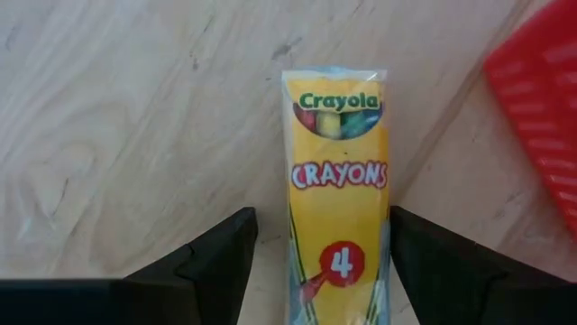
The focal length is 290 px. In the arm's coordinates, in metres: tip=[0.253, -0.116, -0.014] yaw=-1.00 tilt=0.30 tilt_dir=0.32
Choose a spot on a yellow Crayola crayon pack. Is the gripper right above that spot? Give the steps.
Yellow Crayola crayon pack: at (338, 195)
Where the gripper would land: (318, 216)
Offset right in the picture: about 0.002 m
Offset up in the picture: about 0.012 m
Picture right, in the arm's axes = (cos(yaw), sin(yaw)) = (cos(-1.00), sin(-1.00)) = (0.540, -0.841)
Picture up, in the arm's axes = (-sin(yaw), cos(yaw)) = (0.841, 0.540)
Move = offset right * picture right + offset up * picture up = 0.002 * (0.540, -0.841) + 0.012 * (0.841, 0.540) = (0.011, 0.005) m
New position = tip + move = (0.253, -0.116) + (0.011, 0.005) = (0.264, -0.111) m
Length of the move = sqrt(0.011^2 + 0.005^2) = 0.012 m
Lined up (within 0.02 m)? 0.012 < 0.02, so yes
